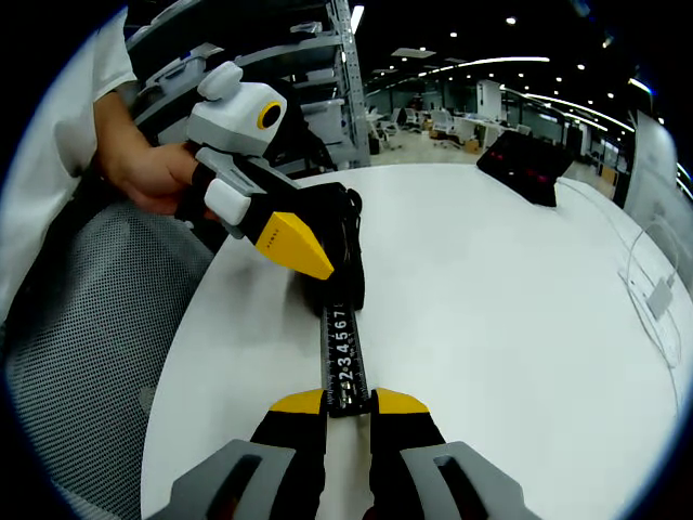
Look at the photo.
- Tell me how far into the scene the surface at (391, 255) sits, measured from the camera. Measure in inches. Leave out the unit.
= 8.6
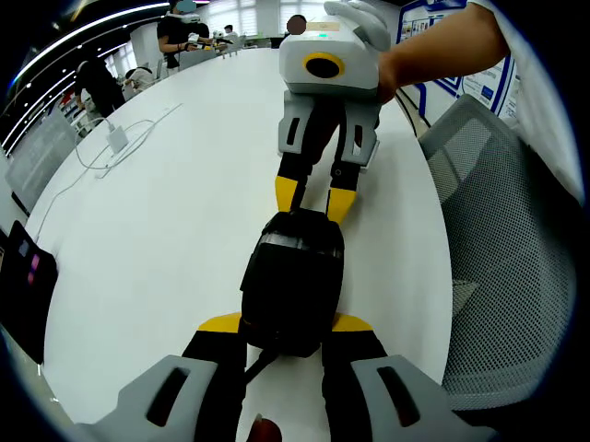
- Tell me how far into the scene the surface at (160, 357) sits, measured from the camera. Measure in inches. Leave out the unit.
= 4.5
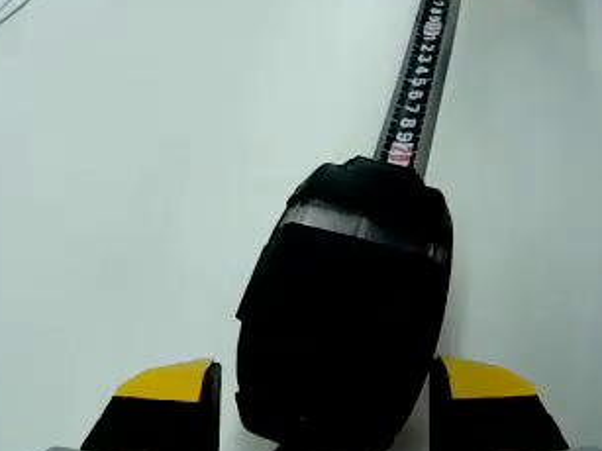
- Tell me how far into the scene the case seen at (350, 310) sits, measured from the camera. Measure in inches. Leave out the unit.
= 3.2
